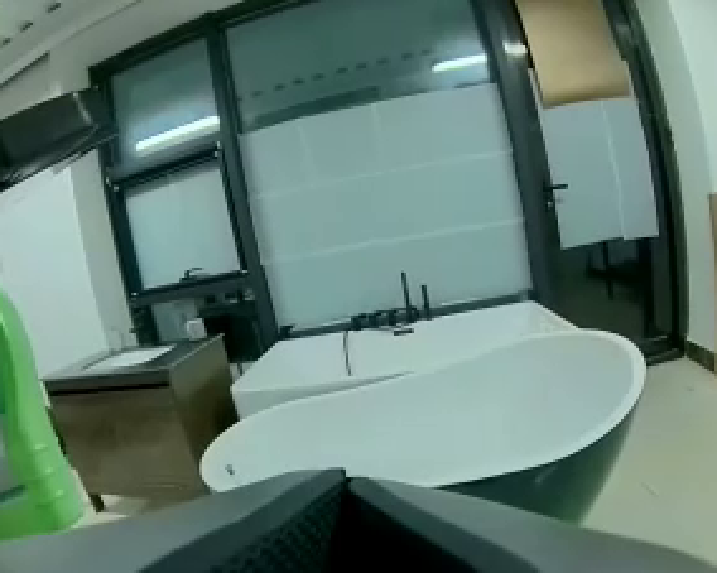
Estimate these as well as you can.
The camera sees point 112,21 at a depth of 165cm.
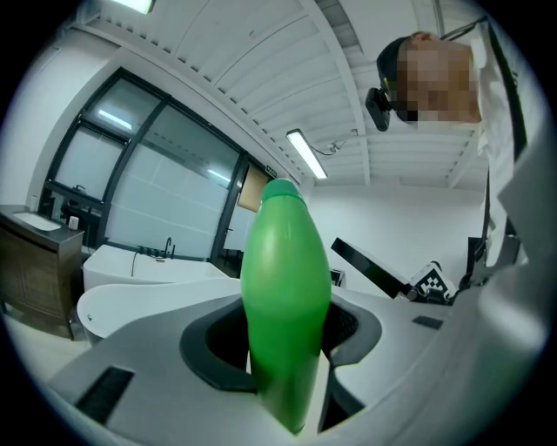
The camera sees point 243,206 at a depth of 227cm.
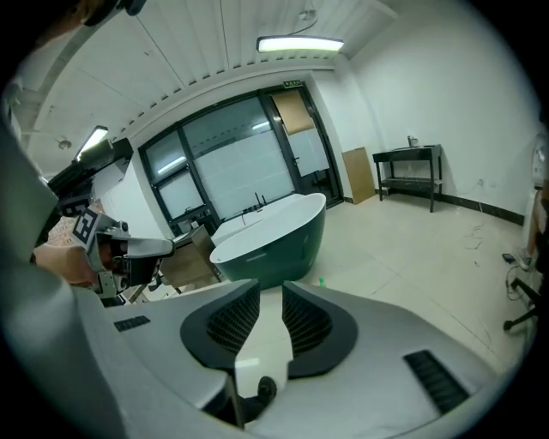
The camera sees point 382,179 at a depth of 182cm.
